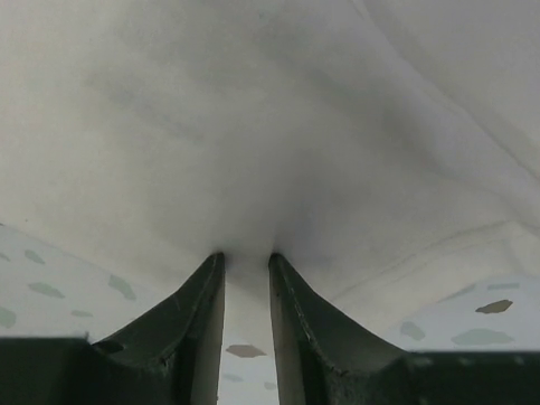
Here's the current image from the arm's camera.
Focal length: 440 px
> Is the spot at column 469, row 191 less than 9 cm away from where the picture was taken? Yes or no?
no
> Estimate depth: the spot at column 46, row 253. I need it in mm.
Around 148 mm.
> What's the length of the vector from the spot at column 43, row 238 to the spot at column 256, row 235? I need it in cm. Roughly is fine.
7 cm or so.
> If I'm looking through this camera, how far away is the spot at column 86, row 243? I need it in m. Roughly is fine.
Estimated at 0.14 m.
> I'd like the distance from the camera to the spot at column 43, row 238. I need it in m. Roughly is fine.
It's about 0.14 m away.
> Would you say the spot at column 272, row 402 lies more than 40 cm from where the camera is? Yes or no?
no
